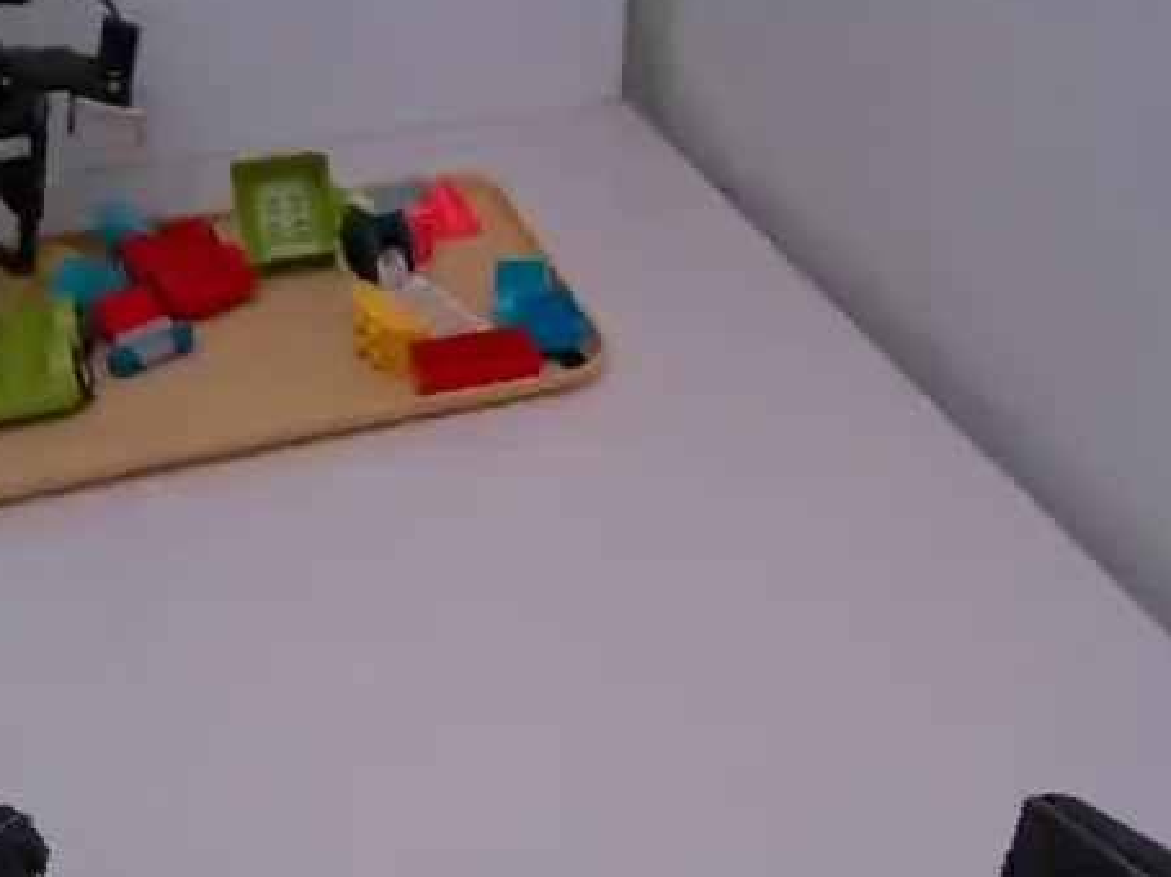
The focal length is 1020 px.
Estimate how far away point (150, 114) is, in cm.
77.8
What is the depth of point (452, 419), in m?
0.53
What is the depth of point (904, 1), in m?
0.54
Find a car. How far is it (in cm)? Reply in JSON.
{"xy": [29, 372], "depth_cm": 53.2}
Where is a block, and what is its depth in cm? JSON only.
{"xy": [481, 359], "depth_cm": 54.1}
